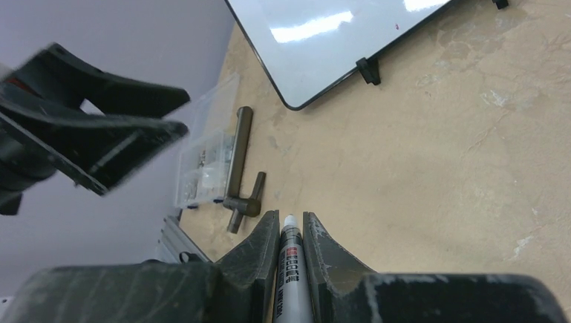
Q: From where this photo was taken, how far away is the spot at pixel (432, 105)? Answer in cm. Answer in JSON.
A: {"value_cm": 34.1}
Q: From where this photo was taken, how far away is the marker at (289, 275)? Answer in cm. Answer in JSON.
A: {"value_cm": 9.7}
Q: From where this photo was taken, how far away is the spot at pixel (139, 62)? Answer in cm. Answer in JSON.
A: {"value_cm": 73.1}
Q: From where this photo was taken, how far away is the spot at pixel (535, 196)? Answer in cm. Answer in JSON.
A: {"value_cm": 25.5}
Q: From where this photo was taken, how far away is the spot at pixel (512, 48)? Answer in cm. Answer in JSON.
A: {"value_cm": 29.0}
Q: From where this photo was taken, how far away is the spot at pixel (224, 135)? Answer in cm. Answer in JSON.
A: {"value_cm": 64.1}
